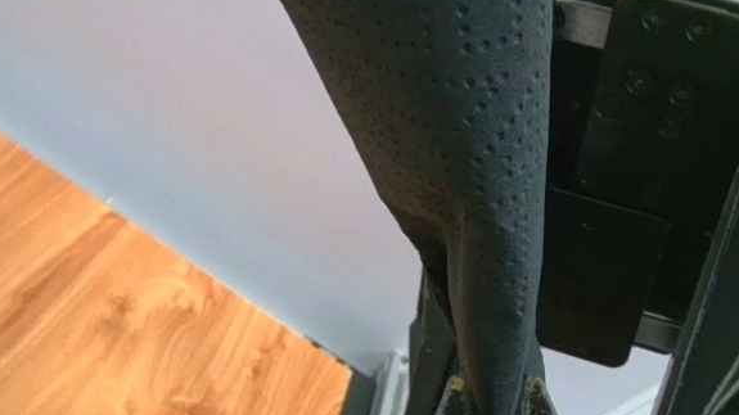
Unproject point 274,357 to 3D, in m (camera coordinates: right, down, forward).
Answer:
(-0.082, 0.135, 0.758)

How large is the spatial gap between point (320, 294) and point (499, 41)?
2.416ft

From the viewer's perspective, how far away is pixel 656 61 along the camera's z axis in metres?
0.181

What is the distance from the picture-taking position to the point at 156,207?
0.813 m

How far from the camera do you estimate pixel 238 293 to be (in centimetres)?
83.5

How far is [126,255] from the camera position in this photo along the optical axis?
2.430 feet

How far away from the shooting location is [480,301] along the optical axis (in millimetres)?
114

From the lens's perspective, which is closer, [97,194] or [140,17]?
[140,17]

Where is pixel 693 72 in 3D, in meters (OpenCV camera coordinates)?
(0.072, -0.030, 0.180)

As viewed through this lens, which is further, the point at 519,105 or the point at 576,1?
the point at 576,1

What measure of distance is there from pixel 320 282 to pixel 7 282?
27.9 centimetres

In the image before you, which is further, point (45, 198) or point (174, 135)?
point (174, 135)

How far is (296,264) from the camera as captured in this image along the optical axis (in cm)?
81.9

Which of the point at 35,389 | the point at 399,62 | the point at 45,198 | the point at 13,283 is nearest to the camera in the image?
the point at 399,62

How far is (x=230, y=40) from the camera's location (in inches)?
29.39

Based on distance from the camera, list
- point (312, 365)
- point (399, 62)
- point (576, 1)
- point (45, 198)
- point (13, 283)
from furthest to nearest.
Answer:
point (312, 365), point (45, 198), point (13, 283), point (576, 1), point (399, 62)

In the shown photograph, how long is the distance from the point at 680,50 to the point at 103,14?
654mm

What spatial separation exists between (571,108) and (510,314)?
0.098 metres

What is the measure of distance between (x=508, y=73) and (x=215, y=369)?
63.2cm

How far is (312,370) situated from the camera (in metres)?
0.779

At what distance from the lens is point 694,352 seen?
164 mm

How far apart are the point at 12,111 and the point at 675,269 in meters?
0.713

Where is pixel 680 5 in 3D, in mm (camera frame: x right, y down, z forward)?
(66, -43, 175)
